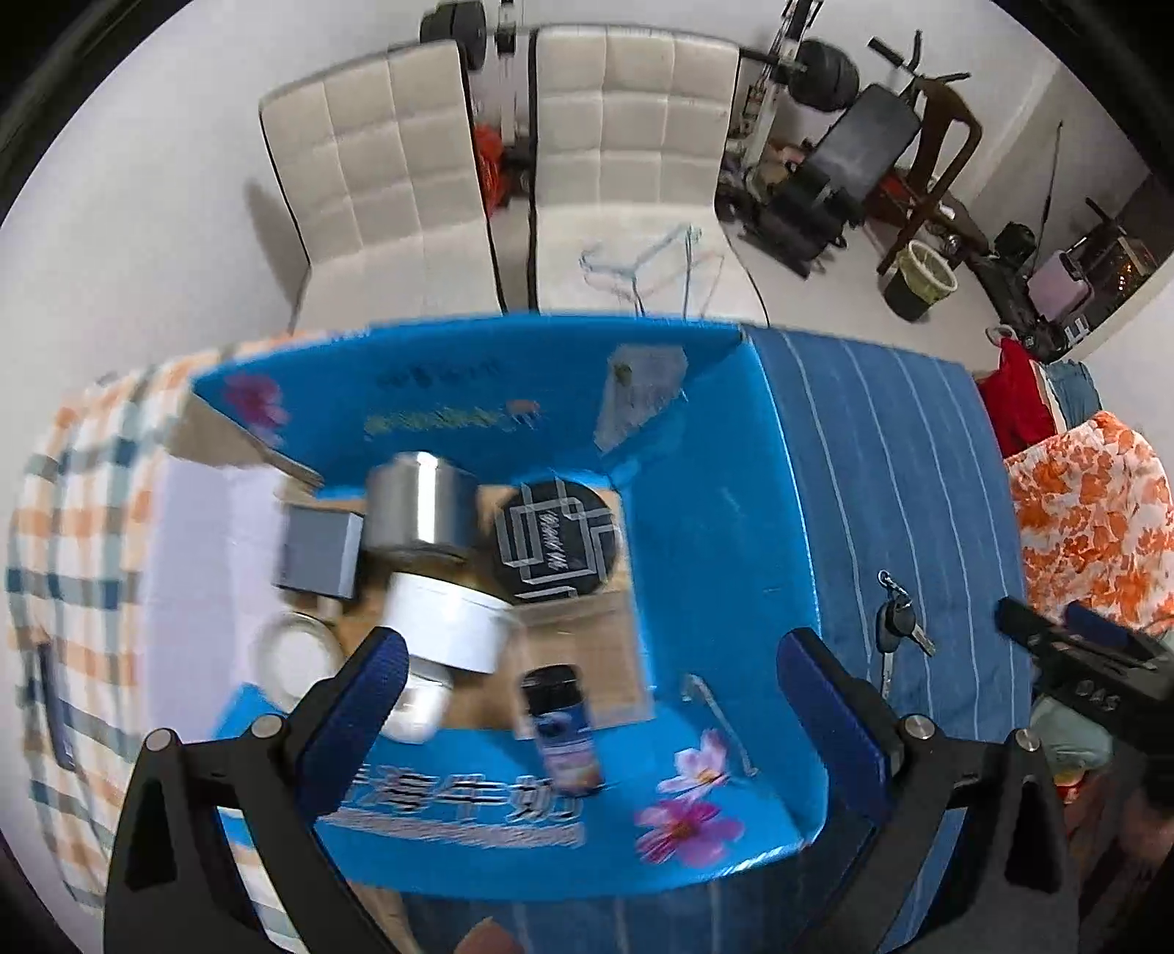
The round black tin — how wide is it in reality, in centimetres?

7cm

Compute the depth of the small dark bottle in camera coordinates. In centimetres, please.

17cm

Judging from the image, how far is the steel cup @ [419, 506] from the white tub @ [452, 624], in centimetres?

6cm

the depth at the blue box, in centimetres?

23cm

